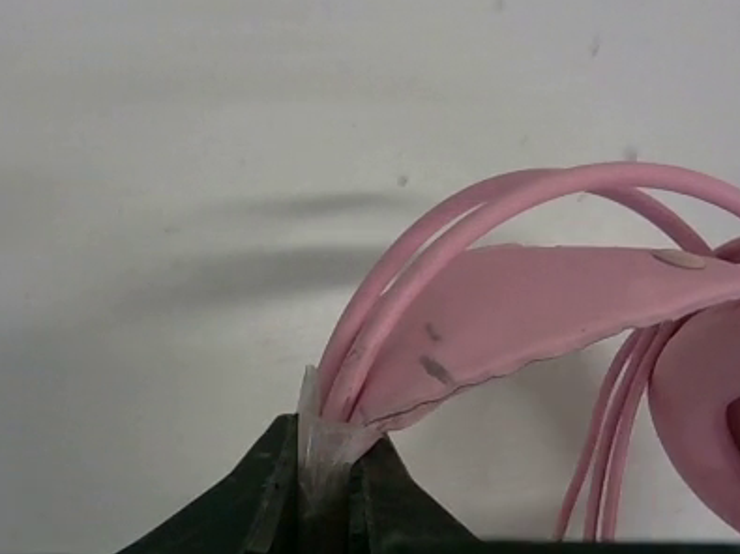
From the camera's viewpoint, the closer of the surface at [426, 281] and the surface at [701, 528] is the surface at [426, 281].
Comparing the surface at [709, 276] and the surface at [208, 371], the smaller distance from the camera belongs to the surface at [709, 276].
Depth comparison of the surface at [338, 420] and the surface at [716, 276]: the farther is the surface at [716, 276].
